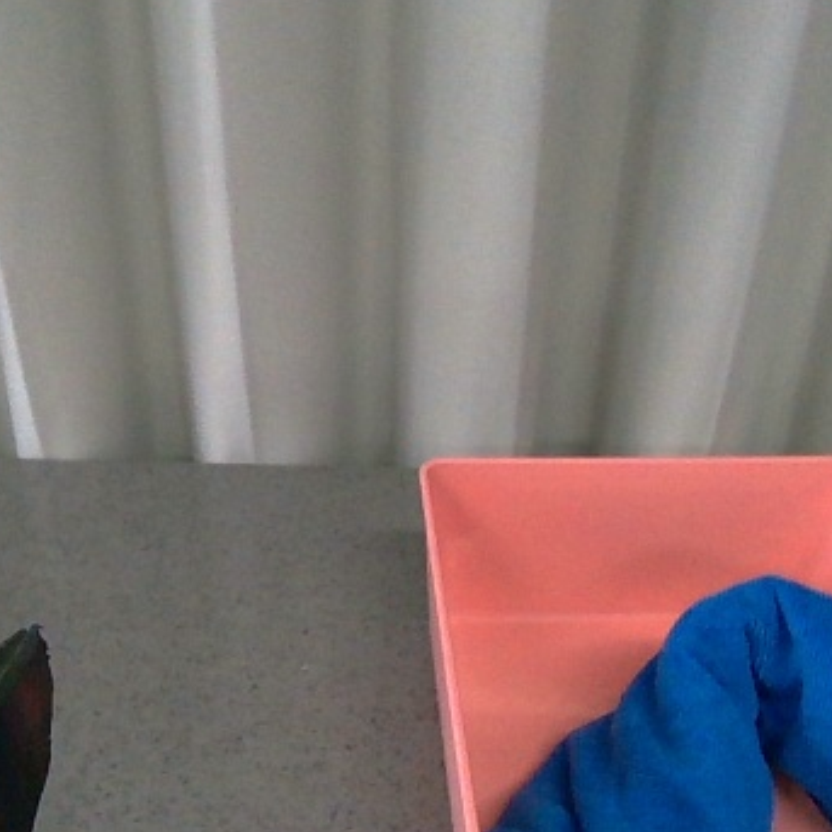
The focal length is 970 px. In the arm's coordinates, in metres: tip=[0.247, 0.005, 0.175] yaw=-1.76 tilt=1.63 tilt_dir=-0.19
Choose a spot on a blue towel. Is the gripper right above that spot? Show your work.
Blue towel: pixel (687, 811)
Spot straight below the gripper: below the image
Gap right in the image ≈ 0.108 m
Gap up in the image ≈ 0.174 m
Image right, in the arm's axes = (cos(yaw), sin(yaw)) = (cos(-1.76), sin(-1.76)) = (-0.188, -0.982)
Image up, in the arm's axes = (-sin(yaw), cos(yaw)) = (0.982, -0.188)
Move = gap right * image right + gap up * image up = 0.108 * (-0.188, -0.982) + 0.174 * (0.982, -0.188) = (0.151, -0.139) m
Goal = tip + move = (0.247, 0.005) + (0.151, -0.139) = (0.398, -0.134) m
Length of the move = sqrt(0.151^2 + (-0.139)^2) = 0.205 m
Lined up (within 0.02 m)? 0.205 >= 0.02, so no
